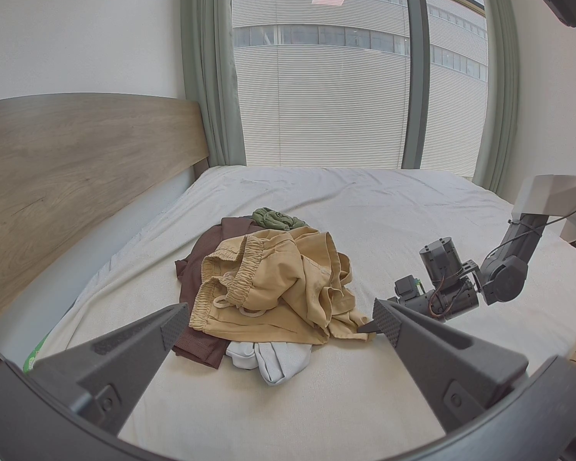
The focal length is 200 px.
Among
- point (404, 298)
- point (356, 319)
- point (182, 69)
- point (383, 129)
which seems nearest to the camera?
point (404, 298)

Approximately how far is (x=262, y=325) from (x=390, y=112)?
1667mm

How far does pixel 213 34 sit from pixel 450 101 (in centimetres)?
183.7

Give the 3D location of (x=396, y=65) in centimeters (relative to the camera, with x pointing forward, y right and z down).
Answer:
(110.1, 85.2, -121.5)

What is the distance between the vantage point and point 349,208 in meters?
0.775

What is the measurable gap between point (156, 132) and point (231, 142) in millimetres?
603

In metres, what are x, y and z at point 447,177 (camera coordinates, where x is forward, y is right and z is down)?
(1.199, 1.167, -0.347)

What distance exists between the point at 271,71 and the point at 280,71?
6.5 centimetres

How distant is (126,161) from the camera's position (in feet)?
1.781

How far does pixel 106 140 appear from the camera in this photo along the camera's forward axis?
0.441m

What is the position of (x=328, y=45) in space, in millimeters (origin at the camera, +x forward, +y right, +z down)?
(1028, 309, -1276)

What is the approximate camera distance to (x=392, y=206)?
0.797 meters

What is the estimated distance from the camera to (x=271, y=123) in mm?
1302

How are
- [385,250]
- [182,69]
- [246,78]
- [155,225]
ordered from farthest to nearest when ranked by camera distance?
[246,78] → [182,69] → [155,225] → [385,250]

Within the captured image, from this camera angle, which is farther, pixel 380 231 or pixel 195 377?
pixel 380 231

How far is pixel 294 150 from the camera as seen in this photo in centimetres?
140.2

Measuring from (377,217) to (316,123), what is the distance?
0.946 m

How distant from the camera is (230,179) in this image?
3.517 feet

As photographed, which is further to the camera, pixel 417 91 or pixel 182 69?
pixel 417 91

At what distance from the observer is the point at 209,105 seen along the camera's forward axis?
1085mm

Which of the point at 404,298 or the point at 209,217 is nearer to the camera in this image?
the point at 404,298

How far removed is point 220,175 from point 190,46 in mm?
902

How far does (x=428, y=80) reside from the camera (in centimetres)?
104.6
